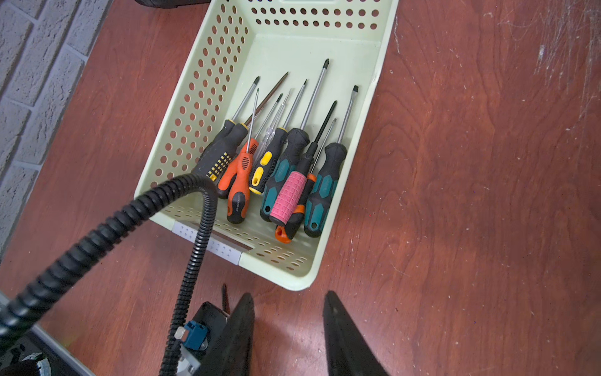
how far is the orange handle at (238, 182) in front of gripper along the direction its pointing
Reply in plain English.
Around 6.9 inches to go.
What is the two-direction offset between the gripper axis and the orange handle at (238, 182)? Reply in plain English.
It's 2.7 inches left and 1.0 inches down in the gripper's frame.
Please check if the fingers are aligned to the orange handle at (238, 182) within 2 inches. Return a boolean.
false
